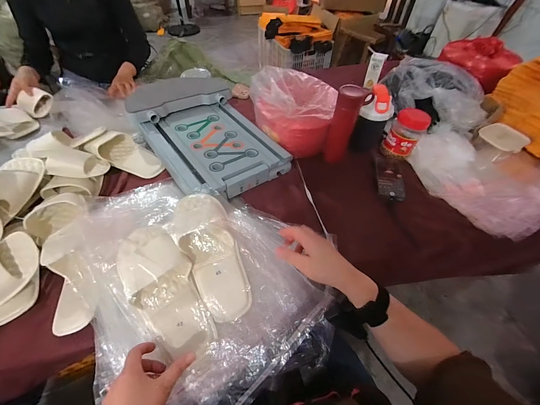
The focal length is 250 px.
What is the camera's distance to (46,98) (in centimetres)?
95.1

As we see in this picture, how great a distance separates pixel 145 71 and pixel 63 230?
1.062 metres

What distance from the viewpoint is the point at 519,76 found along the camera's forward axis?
2.915 ft

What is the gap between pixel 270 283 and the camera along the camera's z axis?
48.0cm

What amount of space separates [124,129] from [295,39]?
2183 millimetres

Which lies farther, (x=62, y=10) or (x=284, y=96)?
(x=62, y=10)

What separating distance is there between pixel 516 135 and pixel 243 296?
0.956 metres

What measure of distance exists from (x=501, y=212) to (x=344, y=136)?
1.652 ft

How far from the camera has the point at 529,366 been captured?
1212mm

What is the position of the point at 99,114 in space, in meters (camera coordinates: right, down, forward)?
(-0.530, -0.273, 0.771)

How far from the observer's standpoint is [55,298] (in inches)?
20.04

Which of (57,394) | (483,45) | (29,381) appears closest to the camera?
(29,381)

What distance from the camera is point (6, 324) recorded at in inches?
19.22

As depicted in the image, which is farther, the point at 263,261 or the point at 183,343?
the point at 263,261

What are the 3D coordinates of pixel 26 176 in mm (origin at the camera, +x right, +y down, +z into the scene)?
(-604, -64, 614)

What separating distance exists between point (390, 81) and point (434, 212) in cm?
61.1

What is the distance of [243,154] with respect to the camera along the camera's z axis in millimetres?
704

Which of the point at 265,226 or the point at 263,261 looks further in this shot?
the point at 265,226

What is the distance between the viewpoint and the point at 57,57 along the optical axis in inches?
43.92

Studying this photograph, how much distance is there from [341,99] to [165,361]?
26.65 inches

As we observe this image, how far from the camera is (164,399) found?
336 millimetres

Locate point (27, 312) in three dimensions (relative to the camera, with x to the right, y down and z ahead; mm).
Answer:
(-486, 220, 497)

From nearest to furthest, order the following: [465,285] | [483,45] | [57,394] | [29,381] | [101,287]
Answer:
[101,287], [29,381], [57,394], [483,45], [465,285]
